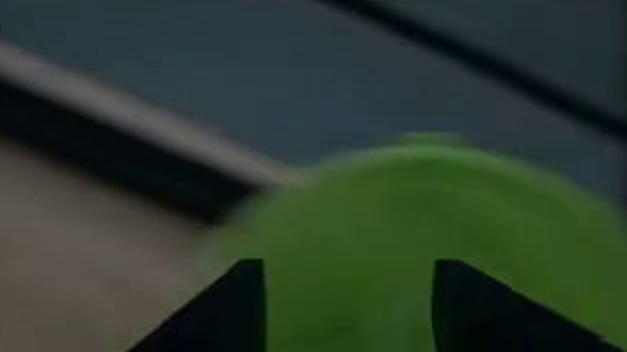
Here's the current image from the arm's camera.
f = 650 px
Question: Depth to the face-marked green bucket seen at (424, 211), please. Tell me briefly.
Answer: Roughly 18.3 cm from the viewpoint.

Question: What's the depth of point (66, 221) in this frame? Answer in a sentence.
Answer: It's roughly 24.7 cm from the lens.

Question: 94 cm — is point (351, 102) closer than that to the camera?
Answer: no

Question: I'd like to know which is nearer the camera: point (299, 225) or point (297, 4). Answer in a sentence.
Answer: Point (299, 225) is nearer.

Question: What's the depth to point (371, 179)? Tell me briefly.
Answer: Approximately 16.8 cm.

Question: Please determine how far apart point (299, 225) and the face-marked green bucket seen at (424, 211) are. Tell me briefly.
Answer: Estimated: 4.3 cm.

Question: Order point (492, 94) and point (468, 285) by distance to the camera: which is closest? Answer in a sentence.
Answer: Point (468, 285) is closest.

